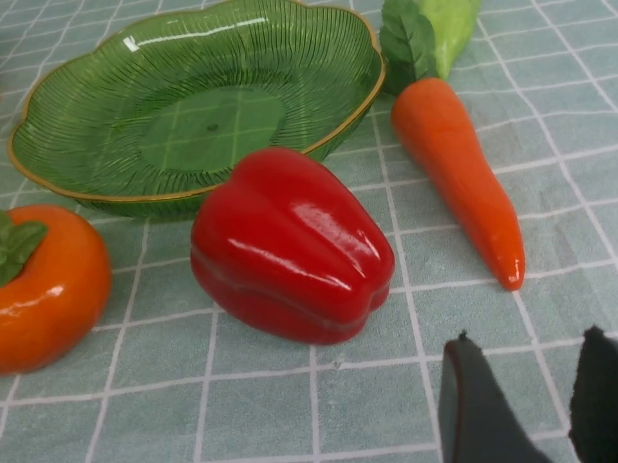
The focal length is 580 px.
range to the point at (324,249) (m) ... 0.239
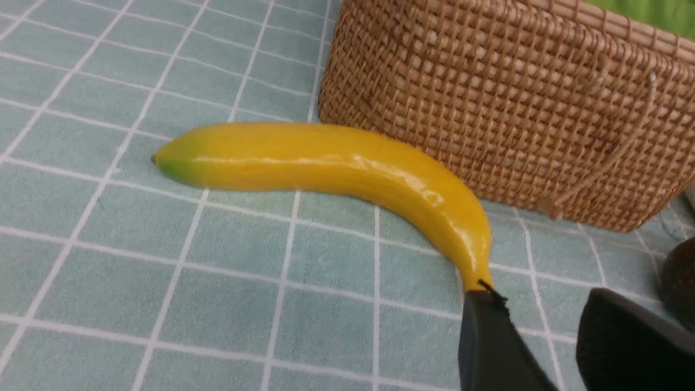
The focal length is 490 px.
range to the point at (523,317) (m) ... 0.272
